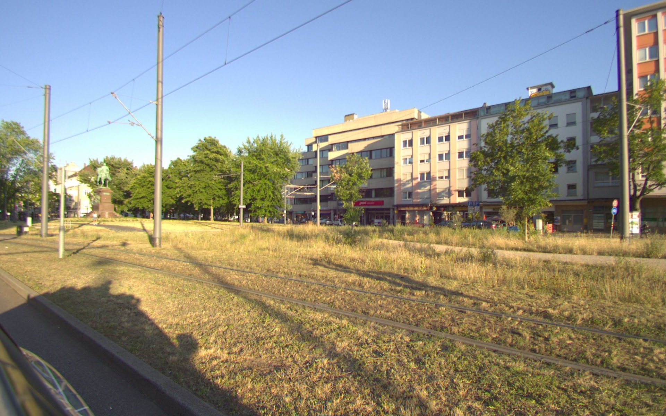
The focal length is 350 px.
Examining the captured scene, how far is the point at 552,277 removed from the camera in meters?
7.85

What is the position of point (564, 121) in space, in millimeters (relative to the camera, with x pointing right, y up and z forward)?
(30646, 10702, 44822)

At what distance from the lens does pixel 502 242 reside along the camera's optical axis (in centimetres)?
1710

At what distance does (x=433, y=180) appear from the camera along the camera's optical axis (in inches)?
2227

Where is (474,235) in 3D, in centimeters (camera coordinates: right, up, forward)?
(895, -169, 2119)

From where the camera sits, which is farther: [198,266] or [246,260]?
[246,260]

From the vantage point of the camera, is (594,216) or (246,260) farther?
(594,216)

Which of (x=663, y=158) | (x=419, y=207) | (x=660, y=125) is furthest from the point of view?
(x=419, y=207)

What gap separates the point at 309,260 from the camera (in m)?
12.3

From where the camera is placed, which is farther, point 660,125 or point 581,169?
point 581,169

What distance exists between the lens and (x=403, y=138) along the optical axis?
60358 mm

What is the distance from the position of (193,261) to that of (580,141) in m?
49.4

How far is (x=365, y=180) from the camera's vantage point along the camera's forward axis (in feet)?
58.0

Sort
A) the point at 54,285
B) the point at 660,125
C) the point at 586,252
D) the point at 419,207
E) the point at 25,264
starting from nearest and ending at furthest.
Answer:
the point at 54,285 < the point at 25,264 < the point at 586,252 < the point at 660,125 < the point at 419,207

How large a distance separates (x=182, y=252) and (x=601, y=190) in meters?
48.1

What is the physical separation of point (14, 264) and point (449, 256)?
14.1 metres

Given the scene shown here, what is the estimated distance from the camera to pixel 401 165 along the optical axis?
2387 inches

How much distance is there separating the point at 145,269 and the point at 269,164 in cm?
5039

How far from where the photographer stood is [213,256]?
1337cm

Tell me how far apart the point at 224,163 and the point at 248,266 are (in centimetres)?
6108

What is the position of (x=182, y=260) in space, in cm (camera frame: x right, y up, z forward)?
(-541, -193, 1290)

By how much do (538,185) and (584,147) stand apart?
116ft

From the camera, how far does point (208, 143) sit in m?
65.7
